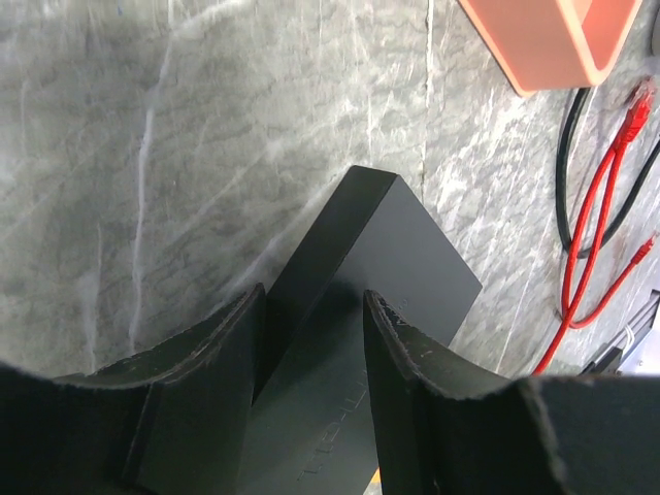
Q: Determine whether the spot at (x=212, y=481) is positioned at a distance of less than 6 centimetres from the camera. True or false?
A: False.
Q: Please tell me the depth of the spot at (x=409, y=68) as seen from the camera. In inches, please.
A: 7
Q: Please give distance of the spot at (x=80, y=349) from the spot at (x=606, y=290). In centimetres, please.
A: 53
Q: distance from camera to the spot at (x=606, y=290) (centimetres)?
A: 47
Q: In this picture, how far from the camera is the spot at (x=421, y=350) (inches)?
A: 4
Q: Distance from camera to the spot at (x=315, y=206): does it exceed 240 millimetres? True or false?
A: False.
